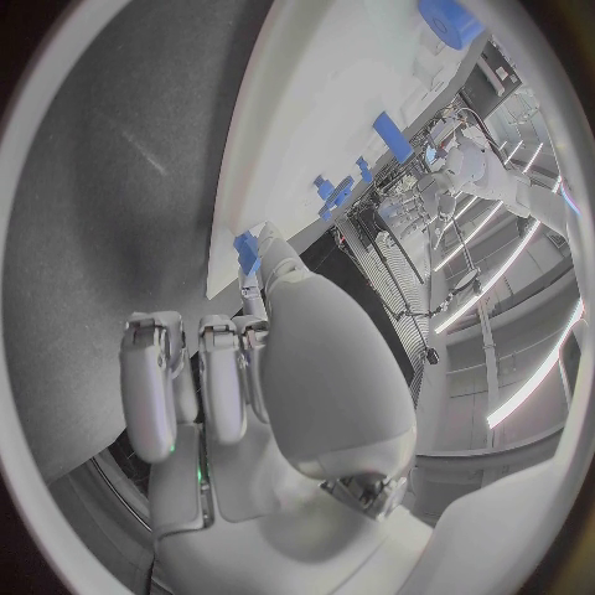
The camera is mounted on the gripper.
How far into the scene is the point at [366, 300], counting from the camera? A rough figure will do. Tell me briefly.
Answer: It's 1.12 m away.
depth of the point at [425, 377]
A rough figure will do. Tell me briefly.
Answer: I'd estimate 1.65 m.
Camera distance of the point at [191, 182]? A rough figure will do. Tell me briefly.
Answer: Depth: 0.06 m.
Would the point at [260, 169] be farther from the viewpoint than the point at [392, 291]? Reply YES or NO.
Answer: NO
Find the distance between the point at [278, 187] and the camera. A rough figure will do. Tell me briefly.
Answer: Close to 0.09 m.
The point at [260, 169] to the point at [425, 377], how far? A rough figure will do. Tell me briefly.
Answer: Best guess: 2.50 m.
